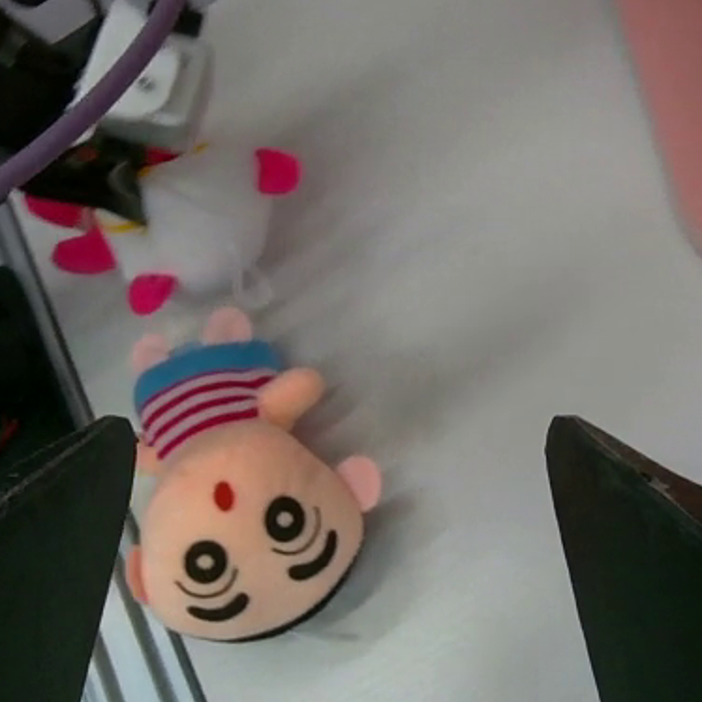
Does the peach-faced toy at pixel (252,524) appear on the left or right relative to the tool tip? left
0.03m forward along the gripper axis — would that still leave it short of the peach-faced toy at pixel (252,524)? yes
